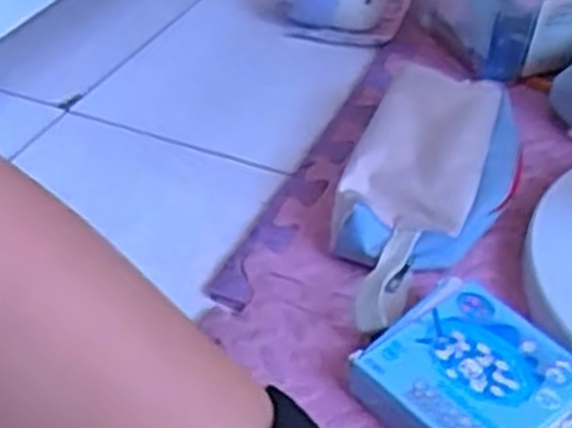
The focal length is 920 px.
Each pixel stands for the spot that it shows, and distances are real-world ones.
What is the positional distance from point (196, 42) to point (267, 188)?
0.306 meters

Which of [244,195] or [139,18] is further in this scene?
[139,18]

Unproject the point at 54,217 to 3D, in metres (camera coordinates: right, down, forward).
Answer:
(-0.072, 0.001, 0.285)

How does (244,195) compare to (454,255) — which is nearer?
(454,255)

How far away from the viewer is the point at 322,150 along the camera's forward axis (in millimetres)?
782

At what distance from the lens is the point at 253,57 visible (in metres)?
0.955

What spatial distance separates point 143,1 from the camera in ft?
3.476

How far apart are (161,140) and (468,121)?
0.278 m

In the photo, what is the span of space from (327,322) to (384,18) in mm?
441

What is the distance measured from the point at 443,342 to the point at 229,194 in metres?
0.254

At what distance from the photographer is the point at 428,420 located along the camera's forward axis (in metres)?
0.523

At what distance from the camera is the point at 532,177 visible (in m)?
0.737

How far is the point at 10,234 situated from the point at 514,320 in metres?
0.388

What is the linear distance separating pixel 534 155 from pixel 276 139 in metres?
0.220

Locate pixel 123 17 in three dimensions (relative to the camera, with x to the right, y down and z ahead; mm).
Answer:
(-186, -225, 1036)

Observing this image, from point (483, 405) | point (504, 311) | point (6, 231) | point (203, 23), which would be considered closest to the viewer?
point (6, 231)

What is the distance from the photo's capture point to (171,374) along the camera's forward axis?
11.62 inches

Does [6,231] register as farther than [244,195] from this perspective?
No

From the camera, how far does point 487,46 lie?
0.842 metres

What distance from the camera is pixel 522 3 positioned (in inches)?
30.72

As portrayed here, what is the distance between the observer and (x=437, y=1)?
2.932 feet

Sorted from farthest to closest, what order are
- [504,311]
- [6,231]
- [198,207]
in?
[198,207]
[504,311]
[6,231]

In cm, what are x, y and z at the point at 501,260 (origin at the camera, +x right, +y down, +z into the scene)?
(15.6, 3.3, 67.4)
